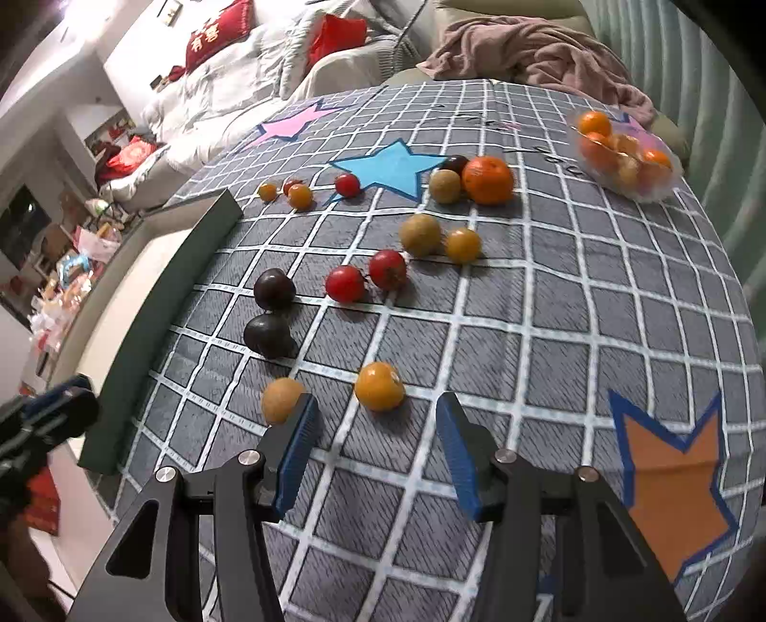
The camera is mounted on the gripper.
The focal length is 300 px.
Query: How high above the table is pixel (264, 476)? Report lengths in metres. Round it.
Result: 0.06 metres
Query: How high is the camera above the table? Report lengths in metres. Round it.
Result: 0.13 metres
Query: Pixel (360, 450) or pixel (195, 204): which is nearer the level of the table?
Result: Pixel (360, 450)
